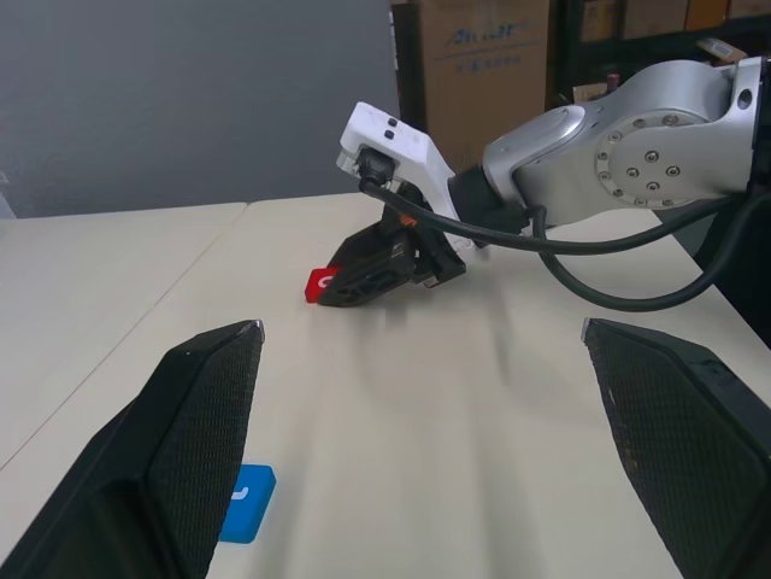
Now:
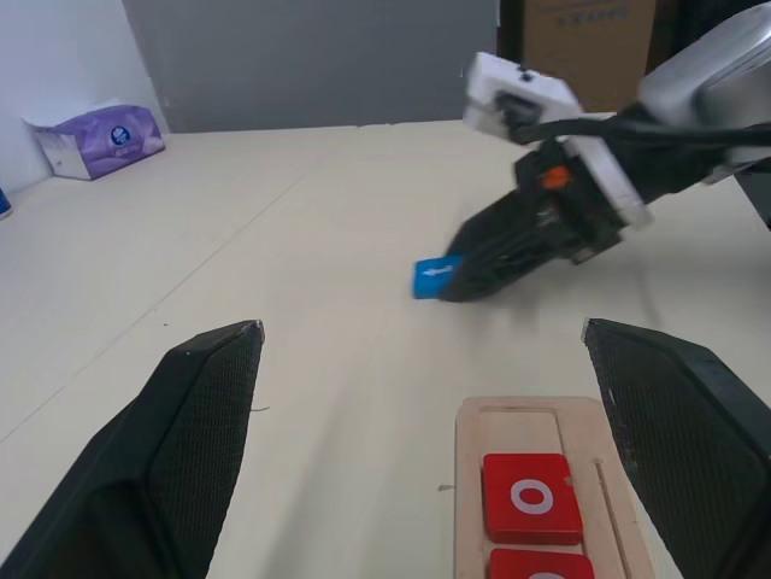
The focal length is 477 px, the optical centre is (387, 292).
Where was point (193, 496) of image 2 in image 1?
on the gripper
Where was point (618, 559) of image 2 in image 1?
out of view
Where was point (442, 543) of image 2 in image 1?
out of view
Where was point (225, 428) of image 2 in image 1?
on the gripper
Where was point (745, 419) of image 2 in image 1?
on the gripper
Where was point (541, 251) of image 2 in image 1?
moved
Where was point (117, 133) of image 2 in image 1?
out of view
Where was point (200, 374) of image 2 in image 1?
on the gripper
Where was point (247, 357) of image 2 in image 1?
on the gripper
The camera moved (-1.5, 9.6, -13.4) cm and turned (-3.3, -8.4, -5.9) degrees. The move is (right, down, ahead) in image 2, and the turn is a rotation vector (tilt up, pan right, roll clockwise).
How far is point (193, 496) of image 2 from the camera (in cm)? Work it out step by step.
Match in image 1: it moves with the camera, so can't triangulate
Estimated depth ≈ 6.8 cm
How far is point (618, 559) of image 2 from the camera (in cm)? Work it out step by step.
Match in image 1: out of view, so can't triangulate
Estimated depth ≈ 17.5 cm
